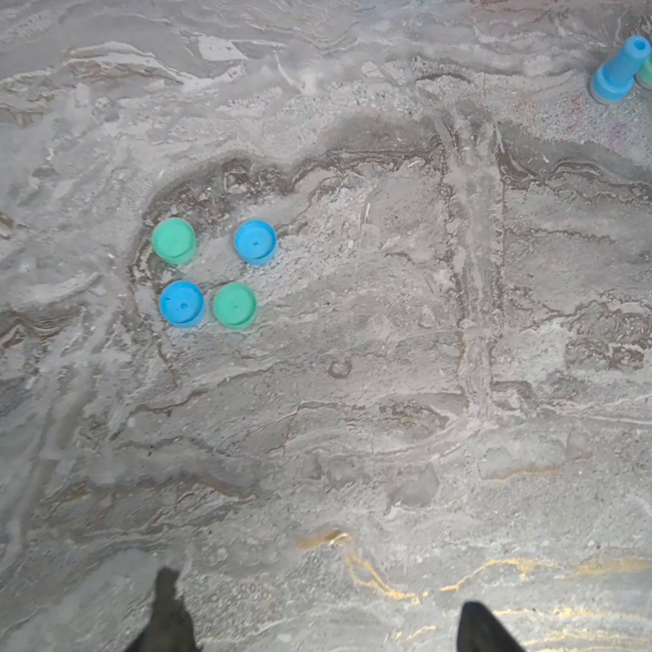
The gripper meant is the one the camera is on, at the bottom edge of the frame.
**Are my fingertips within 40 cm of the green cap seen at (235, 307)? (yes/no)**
yes

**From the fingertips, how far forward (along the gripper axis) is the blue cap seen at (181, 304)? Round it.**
0.19 m.

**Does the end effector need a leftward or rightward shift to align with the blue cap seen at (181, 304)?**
Left, that's it.

